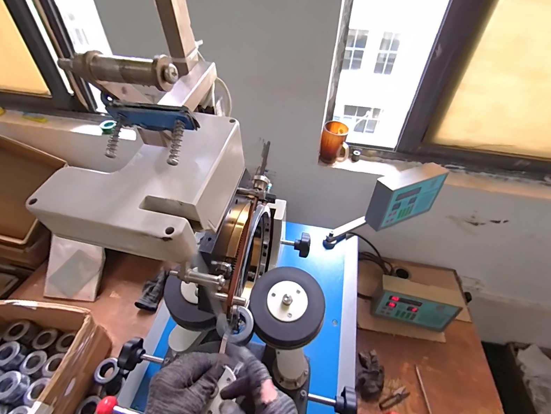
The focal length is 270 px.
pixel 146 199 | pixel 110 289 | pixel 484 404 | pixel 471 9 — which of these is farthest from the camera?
pixel 110 289

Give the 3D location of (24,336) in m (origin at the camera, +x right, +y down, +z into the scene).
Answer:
(-0.707, 0.365, 0.775)

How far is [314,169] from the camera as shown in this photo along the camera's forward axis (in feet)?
3.062

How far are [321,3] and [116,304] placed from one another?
108.6 centimetres

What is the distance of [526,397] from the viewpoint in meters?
1.197

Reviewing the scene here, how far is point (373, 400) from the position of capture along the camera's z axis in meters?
0.753

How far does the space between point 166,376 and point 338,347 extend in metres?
0.435

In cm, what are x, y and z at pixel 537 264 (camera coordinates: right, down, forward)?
(100.5, 22.1, 105.3)

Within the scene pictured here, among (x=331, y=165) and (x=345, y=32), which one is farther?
(x=331, y=165)

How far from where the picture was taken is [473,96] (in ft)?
2.554

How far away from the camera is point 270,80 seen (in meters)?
0.826

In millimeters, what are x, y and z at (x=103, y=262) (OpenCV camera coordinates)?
(-594, 190, 949)

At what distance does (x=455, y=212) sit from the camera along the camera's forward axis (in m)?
0.941

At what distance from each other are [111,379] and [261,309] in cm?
53.5

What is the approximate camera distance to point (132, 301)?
950 mm

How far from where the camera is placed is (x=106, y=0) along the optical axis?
63.2 centimetres

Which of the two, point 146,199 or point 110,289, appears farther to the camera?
point 110,289

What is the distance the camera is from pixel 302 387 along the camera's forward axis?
537 mm

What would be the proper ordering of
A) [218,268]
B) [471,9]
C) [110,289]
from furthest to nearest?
[110,289], [471,9], [218,268]

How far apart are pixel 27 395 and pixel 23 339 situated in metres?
0.158

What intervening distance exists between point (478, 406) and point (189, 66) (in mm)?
1043

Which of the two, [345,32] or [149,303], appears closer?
[345,32]

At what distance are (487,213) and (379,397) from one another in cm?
66.1
